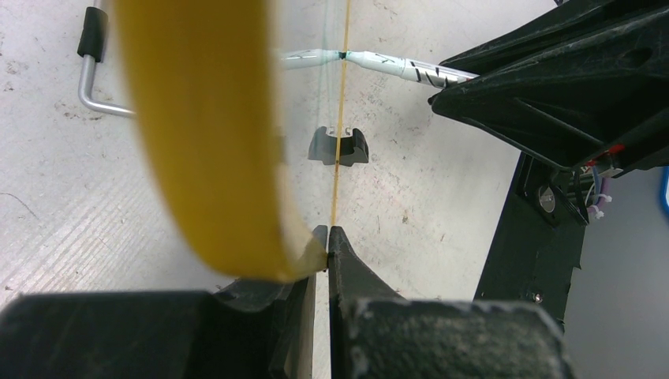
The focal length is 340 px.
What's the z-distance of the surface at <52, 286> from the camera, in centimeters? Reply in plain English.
From the viewpoint of this photo, the surface at <52, 286> is 15.8 cm away.

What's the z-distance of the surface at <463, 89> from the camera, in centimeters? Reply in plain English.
From the viewpoint of this photo, the surface at <463, 89> is 16.3 cm away.

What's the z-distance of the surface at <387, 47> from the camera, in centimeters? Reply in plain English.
From the viewpoint of this photo, the surface at <387, 47> is 29.1 cm away.

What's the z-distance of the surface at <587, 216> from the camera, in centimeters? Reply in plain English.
From the viewpoint of this photo, the surface at <587, 216> is 39.0 cm away.

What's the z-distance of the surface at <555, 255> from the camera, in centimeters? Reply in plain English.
From the viewpoint of this photo, the surface at <555, 255> is 36.3 cm away.

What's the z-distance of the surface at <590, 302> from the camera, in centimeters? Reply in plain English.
From the viewpoint of this photo, the surface at <590, 302> is 38.3 cm away.

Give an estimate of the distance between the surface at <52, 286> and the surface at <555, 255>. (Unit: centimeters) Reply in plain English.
The estimated distance from the surface at <555, 255> to the surface at <52, 286> is 42.5 cm.

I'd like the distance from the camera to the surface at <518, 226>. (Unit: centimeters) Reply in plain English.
Relative to the camera, the surface at <518, 226> sits at a depth of 34.1 cm.

